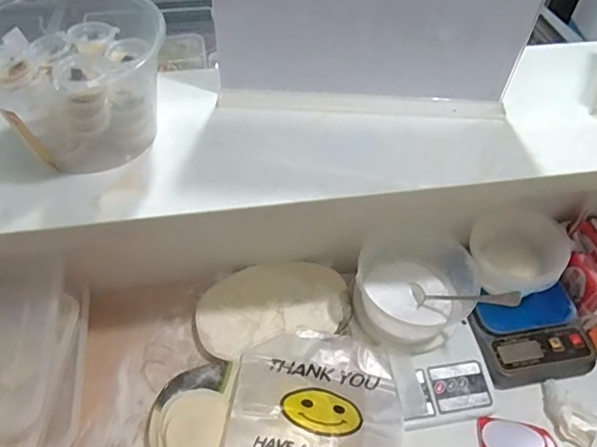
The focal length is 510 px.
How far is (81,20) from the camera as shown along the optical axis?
487 mm

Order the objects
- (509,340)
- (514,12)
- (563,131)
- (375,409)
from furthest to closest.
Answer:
(509,340) > (375,409) > (563,131) > (514,12)

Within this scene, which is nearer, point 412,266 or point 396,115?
point 396,115

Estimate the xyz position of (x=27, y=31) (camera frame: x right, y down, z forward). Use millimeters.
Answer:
(-250, -177, 470)

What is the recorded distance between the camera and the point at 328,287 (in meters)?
0.694

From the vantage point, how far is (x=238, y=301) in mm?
674

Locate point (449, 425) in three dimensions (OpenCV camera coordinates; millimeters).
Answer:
(181, 242, 613)

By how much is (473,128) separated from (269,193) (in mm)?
221

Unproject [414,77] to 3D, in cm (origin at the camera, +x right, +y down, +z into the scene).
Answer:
(12.1, -15.2, 53.0)

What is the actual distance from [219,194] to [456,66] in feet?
0.884

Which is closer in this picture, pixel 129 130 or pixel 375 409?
pixel 129 130

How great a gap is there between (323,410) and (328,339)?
0.295ft

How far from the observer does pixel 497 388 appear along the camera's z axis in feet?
2.121

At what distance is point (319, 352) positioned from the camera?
62.2 cm

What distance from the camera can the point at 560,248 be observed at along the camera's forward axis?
2.106 feet

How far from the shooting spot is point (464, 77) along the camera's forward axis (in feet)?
1.705

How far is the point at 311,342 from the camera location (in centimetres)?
62.7

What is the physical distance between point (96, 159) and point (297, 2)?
241 millimetres

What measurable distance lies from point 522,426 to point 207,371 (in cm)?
38.2

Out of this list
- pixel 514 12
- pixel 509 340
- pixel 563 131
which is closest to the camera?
pixel 514 12

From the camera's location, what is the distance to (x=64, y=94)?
15.95 inches

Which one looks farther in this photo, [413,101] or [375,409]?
[375,409]

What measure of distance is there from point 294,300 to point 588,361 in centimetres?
38.6
